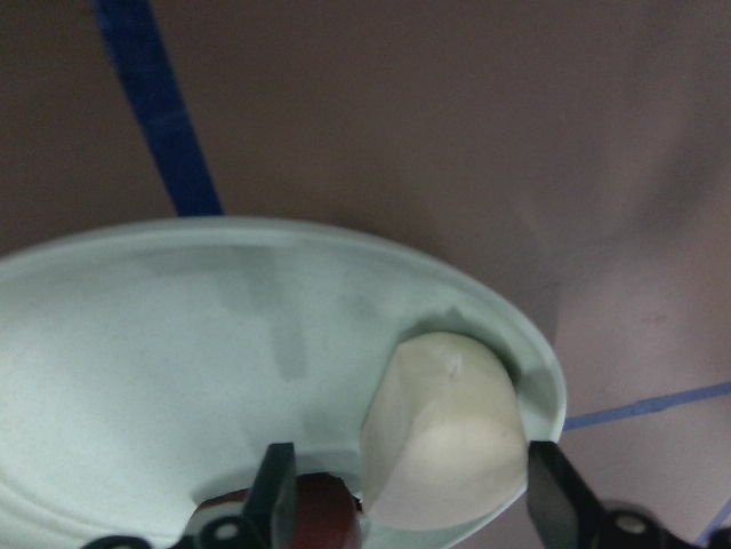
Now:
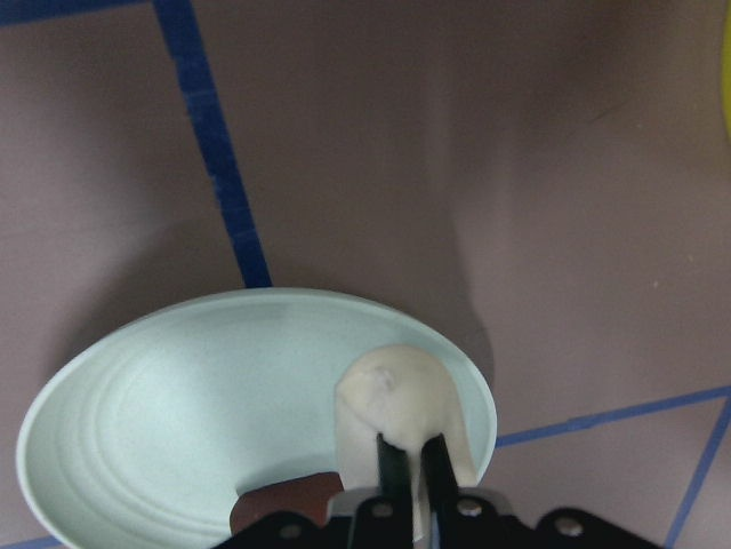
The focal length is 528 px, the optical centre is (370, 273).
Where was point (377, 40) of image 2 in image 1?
out of view
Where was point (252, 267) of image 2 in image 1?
[187, 183]
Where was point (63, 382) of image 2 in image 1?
out of view
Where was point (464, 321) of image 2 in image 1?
[524, 274]
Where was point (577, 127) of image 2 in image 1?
out of view
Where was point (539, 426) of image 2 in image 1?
[599, 410]
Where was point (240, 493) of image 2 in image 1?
[198, 501]
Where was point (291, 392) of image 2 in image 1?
[264, 377]
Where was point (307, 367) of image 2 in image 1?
[287, 342]
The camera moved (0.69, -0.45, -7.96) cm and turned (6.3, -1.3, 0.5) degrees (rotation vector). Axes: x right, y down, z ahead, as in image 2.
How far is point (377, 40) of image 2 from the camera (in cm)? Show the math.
In image 1: out of view, so can't triangulate
Depth ≈ 15.6 cm
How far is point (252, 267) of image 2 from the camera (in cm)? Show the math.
In image 1: (187, 183)
Lens distortion: small
Without the rotation = (187, 183) rotated by (-6.3, 1.3, -0.5) degrees = (202, 244)
Disparity in x = 202 - 252 = -50 px
Pixels from centre = 202 - 370 = -168 px
Depth = (focal length · move right - pixels from centre · move ahead) / disparity = (528 · 0.69 - (-168) · (-7.96)) / (-50) = (364.32 - 1337.28) / (-50) = -972.96 / (-50) = 19.5 cm
